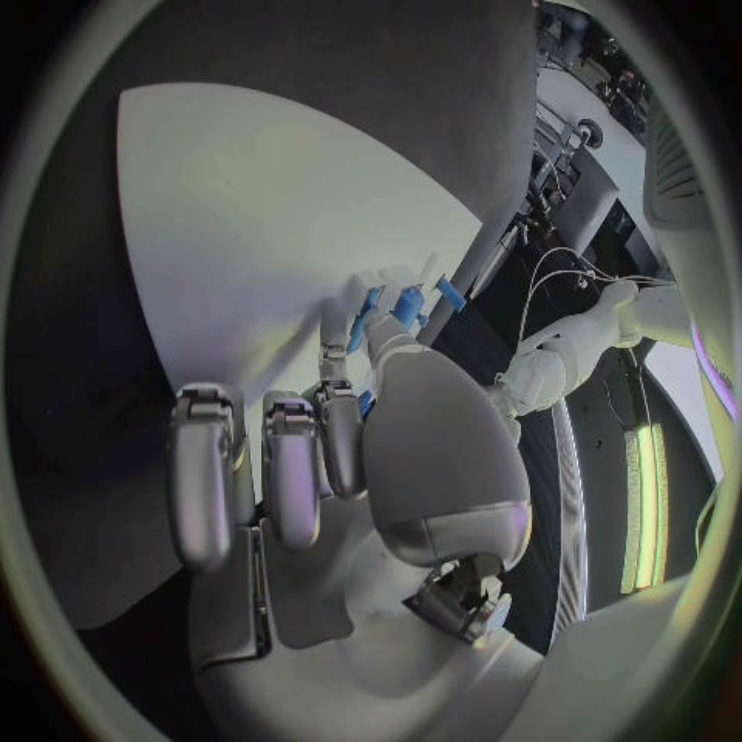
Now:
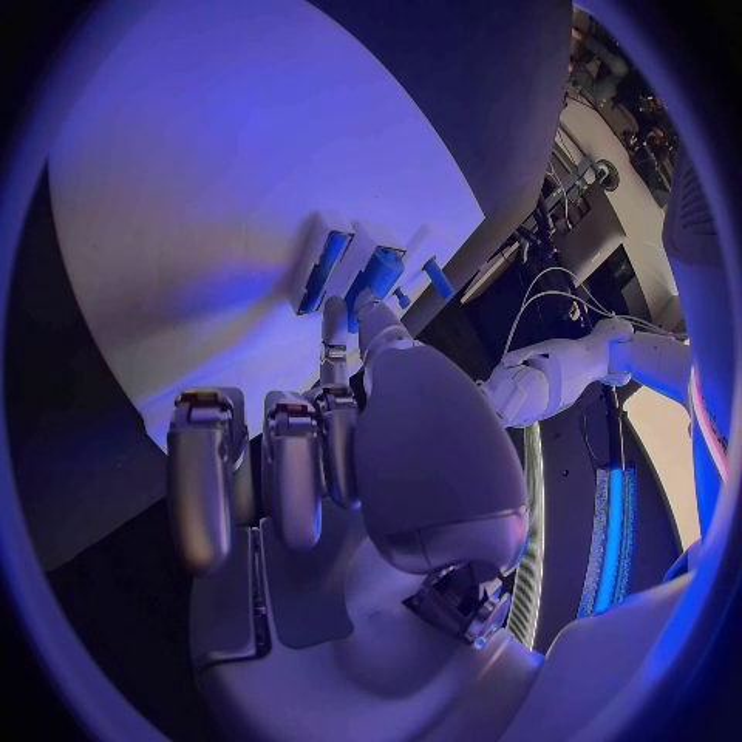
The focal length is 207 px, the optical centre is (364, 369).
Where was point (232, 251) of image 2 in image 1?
[293, 320]
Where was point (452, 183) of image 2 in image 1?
[451, 211]
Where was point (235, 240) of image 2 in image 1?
[295, 311]
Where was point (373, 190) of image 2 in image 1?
[392, 243]
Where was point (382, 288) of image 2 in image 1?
[408, 319]
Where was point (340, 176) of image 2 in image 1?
[369, 242]
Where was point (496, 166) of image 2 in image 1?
[486, 179]
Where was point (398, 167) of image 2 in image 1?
[409, 219]
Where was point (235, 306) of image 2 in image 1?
[293, 362]
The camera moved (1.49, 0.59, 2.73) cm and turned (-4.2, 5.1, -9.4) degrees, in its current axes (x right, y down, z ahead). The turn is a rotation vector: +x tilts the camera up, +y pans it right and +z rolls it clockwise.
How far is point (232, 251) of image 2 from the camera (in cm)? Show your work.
Same point in image 1: (293, 320)
Lens distortion: too large to triangulate
Depth by eye ~ 7.6 cm
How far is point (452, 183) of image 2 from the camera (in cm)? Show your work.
Same point in image 1: (451, 211)
Lens distortion: too large to triangulate
Depth by eye ~ 13.8 cm
